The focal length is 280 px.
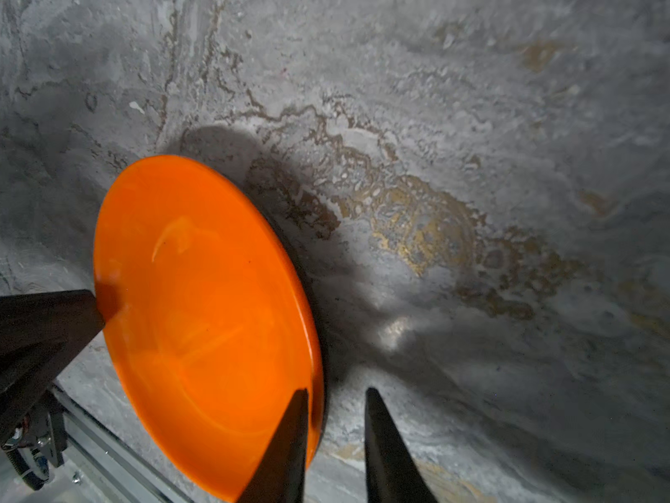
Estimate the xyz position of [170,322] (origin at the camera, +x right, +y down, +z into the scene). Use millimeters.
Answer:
(-92, 37, 158)

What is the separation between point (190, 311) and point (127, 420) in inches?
6.11

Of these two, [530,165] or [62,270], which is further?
[62,270]

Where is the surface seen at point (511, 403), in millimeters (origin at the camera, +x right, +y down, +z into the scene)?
(56, 45, 91)

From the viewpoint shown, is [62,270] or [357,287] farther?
[62,270]

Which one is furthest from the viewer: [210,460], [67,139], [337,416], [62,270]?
[62,270]

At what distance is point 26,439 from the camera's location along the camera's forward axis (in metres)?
0.316

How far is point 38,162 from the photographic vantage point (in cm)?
23.1

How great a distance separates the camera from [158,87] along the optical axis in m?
0.146

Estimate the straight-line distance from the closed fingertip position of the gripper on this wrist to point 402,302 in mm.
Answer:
40

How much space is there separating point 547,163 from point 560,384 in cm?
6.0

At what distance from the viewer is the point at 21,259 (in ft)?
0.945

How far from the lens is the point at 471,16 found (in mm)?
78

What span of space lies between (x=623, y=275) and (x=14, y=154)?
0.417m

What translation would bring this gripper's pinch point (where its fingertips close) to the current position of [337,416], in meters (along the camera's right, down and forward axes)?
(0.002, 0.020, 0.030)

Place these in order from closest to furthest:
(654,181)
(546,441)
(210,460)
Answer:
(654,181), (546,441), (210,460)

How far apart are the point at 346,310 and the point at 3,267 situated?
43.4 centimetres

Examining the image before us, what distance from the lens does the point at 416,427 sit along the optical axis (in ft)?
0.355

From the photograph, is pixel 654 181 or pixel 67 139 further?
pixel 67 139

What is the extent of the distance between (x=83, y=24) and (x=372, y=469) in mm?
264

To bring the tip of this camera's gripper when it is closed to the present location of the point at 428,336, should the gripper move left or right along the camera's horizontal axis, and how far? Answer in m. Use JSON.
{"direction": "right", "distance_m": 0.034}

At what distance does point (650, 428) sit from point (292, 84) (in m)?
0.149

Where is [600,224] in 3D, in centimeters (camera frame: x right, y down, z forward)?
(6.9, -0.7, 7.3)

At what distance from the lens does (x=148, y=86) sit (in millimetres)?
149

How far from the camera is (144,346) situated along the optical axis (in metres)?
0.166

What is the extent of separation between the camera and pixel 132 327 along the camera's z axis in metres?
0.165

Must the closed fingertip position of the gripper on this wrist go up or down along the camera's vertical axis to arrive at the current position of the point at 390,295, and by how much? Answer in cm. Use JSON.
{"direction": "up", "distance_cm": 3.3}
